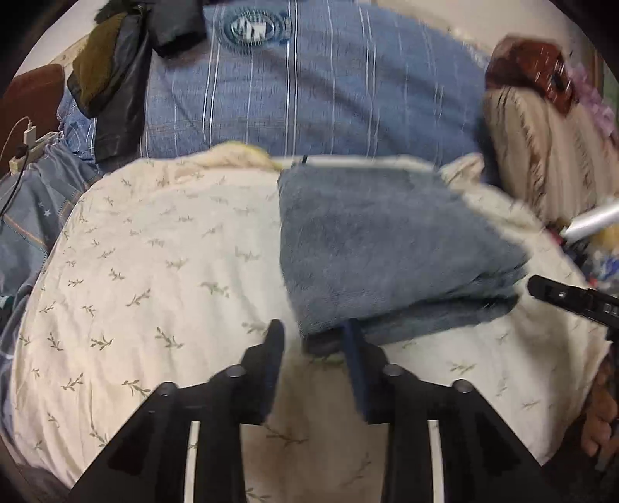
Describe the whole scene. A folded grey-blue garment lies on a cream sheet with a small leafy print. Behind it is a large blue striped cover, with dark clothing draped at the left and a striped beige cushion at the right. The black jaws of a gripper reach in from the bottom, and part of a hand shows at the right edge.
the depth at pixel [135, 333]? 14.6 centimeters.
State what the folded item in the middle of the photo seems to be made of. It seems to be made of soft fabric.
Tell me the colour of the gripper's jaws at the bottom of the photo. The gripper's jaws are black.
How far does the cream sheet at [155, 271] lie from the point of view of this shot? 19.3 centimeters.
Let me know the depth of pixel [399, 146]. 39.5 centimeters.
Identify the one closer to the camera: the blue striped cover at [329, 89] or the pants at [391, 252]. The pants.
